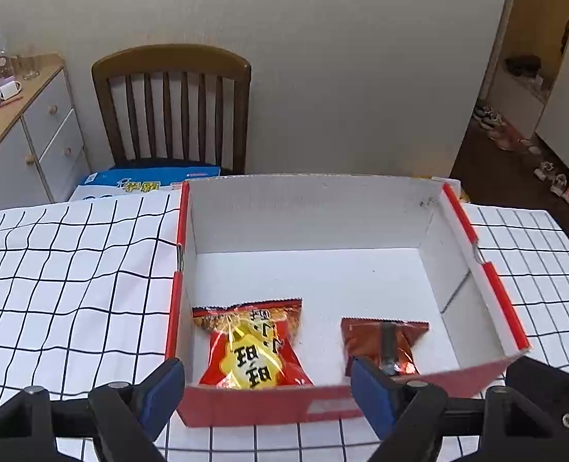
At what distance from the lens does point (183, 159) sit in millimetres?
1130

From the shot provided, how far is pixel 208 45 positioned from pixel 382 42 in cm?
48.5

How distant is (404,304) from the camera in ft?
1.331

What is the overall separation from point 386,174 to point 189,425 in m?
1.204

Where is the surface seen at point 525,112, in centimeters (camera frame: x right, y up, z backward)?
(168.3, 87.0, -223.0)

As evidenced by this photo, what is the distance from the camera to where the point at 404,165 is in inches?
52.33

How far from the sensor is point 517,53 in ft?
7.535

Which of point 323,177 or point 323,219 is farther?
point 323,219

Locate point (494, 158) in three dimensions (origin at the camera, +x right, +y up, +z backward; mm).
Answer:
(1325, 487, -2161)

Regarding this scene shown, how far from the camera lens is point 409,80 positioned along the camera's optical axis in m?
1.087

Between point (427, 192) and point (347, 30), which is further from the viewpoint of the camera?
point (347, 30)

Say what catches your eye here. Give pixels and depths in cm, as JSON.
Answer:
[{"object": "glossy red-and-yellow snack packet", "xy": [255, 344], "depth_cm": 30.4}, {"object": "red cardboard box", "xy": [486, 285], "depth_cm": 31.1}, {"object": "creased white tablecloth", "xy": [15, 300], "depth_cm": 36.3}, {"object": "wooden slat-back chair", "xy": [172, 105], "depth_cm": 103.8}, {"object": "crinkled dark red snack packet", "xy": [381, 344], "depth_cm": 31.1}]

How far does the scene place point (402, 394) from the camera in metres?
0.102

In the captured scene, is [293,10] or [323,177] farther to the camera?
[293,10]

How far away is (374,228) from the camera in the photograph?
0.434 metres

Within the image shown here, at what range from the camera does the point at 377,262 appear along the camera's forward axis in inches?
17.52

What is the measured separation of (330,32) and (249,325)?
0.914 m

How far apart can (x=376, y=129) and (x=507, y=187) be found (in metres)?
1.242
